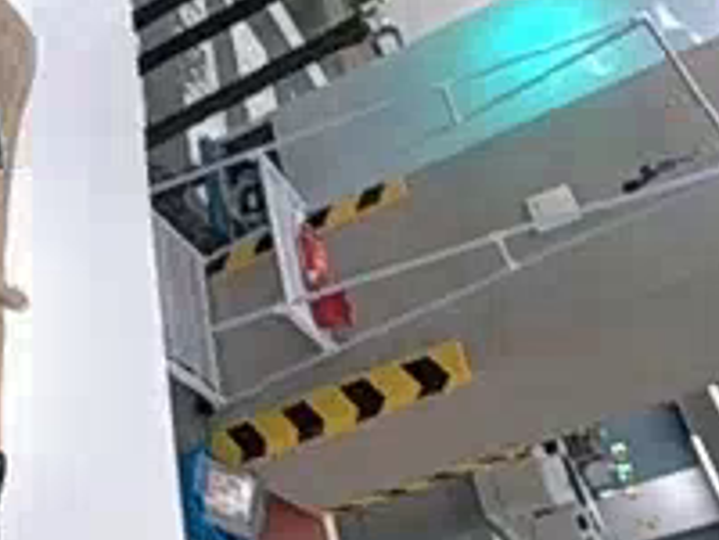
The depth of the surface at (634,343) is 221.1 cm.
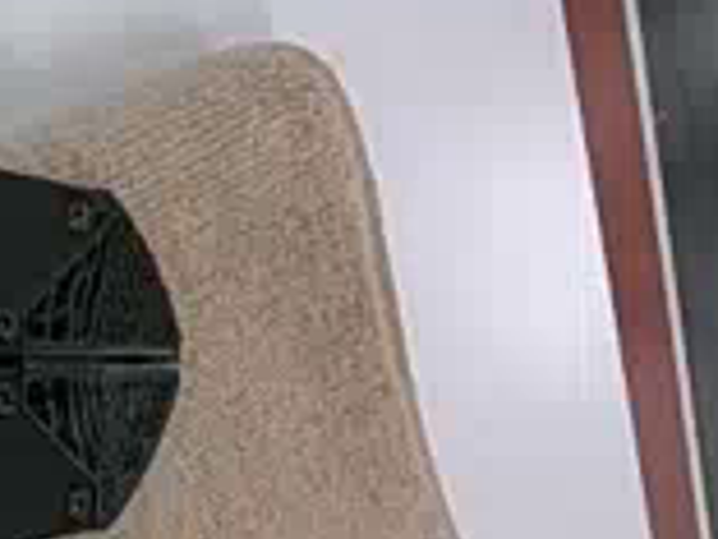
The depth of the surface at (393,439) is 28.6 cm.
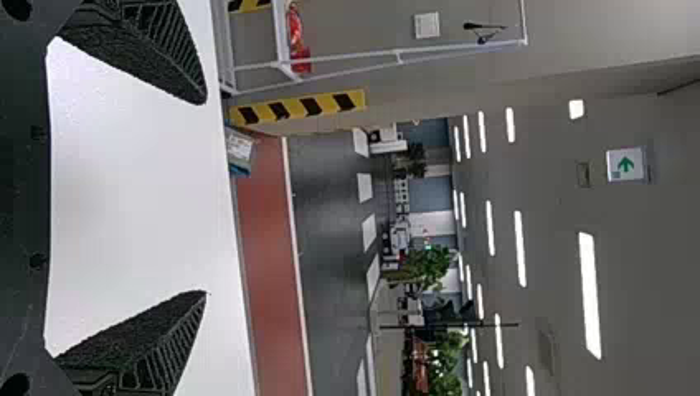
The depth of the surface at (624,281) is 295.0 cm.
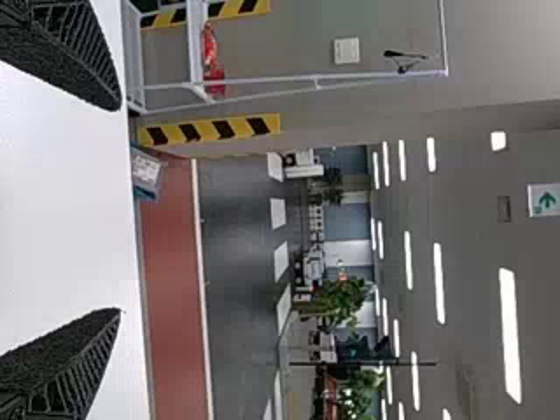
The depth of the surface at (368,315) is 1040.5 cm.
